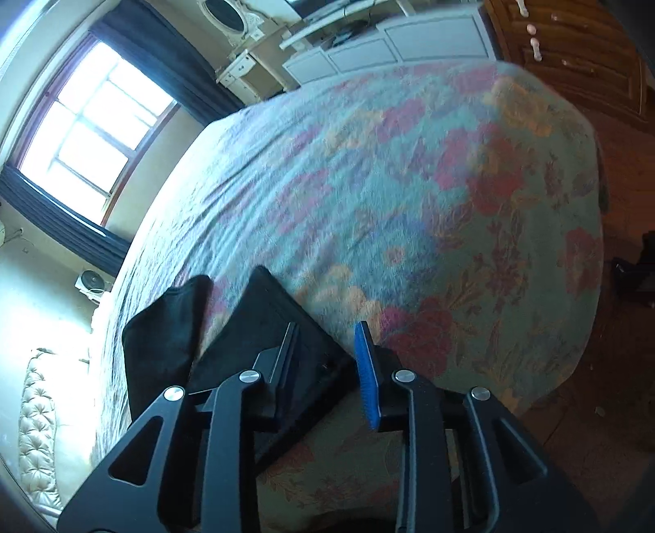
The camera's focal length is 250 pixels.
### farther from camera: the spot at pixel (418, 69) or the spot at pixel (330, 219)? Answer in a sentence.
Given the spot at pixel (418, 69) and the spot at pixel (330, 219), the farther one from the lens is the spot at pixel (418, 69).

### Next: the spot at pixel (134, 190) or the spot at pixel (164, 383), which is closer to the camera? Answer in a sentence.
When the spot at pixel (134, 190) and the spot at pixel (164, 383) are compared by distance to the camera, the closer is the spot at pixel (164, 383).

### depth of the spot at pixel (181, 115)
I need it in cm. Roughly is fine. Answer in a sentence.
The scene depth at the spot at pixel (181, 115) is 237 cm.

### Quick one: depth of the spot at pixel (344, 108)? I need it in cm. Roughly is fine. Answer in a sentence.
The range from the camera to the spot at pixel (344, 108) is 33 cm.

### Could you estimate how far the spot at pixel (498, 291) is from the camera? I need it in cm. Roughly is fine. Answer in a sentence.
The spot at pixel (498, 291) has a depth from the camera of 13 cm.

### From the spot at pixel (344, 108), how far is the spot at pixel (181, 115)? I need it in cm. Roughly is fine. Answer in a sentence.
Measured in 3D, the distance from the spot at pixel (344, 108) to the spot at pixel (181, 115) is 321 cm.

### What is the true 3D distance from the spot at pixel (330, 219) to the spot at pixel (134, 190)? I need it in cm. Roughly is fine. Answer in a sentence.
The spot at pixel (330, 219) and the spot at pixel (134, 190) are 337 cm apart.

